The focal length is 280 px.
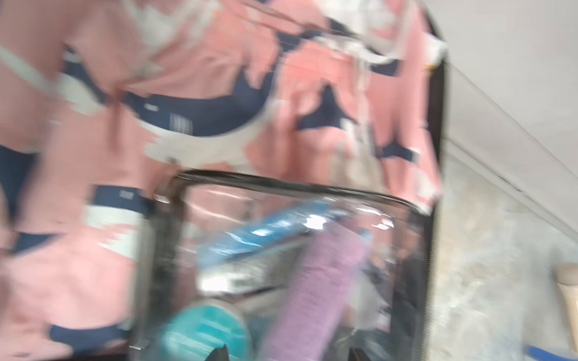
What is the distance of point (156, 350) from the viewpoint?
16.1 cm

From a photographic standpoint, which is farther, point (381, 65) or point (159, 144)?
point (381, 65)

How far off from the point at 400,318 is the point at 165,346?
0.572 feet

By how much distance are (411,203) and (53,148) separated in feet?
0.75

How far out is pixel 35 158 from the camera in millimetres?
138

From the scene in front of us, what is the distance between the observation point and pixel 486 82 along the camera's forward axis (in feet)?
1.17

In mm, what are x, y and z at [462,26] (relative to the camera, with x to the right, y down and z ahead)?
(181, -150, 302)

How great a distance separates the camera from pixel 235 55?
201 millimetres

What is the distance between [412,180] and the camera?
0.23 meters

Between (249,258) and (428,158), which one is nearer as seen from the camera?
(249,258)

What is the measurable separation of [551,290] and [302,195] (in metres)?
0.65

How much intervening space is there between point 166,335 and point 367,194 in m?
0.16

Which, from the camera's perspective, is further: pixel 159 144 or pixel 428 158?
pixel 428 158

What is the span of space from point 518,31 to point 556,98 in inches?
4.96

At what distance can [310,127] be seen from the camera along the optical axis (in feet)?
0.73

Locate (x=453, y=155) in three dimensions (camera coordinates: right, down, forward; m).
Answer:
(0.258, -0.035, 0.441)

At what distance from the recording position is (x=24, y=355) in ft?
0.44

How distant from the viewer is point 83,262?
0.462 feet

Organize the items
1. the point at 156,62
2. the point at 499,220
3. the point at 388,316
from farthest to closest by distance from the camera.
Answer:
the point at 499,220 > the point at 388,316 > the point at 156,62

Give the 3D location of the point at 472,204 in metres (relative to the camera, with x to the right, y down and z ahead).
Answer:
(0.296, 0.037, 0.449)

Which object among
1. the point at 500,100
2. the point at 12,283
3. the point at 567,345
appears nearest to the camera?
the point at 12,283

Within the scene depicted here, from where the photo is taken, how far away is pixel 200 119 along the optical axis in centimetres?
19.6

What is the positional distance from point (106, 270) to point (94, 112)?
77 millimetres
